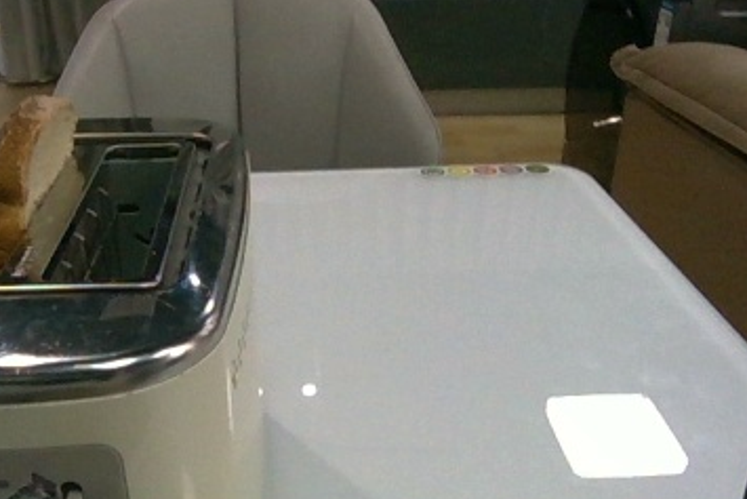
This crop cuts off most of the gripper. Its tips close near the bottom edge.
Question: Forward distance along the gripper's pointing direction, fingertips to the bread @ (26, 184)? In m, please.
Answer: Approximately 0.24 m

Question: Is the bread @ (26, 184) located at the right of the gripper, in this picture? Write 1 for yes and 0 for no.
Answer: 0

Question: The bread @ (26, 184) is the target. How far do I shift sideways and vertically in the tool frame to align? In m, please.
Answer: 0.12 m left; 0.06 m down

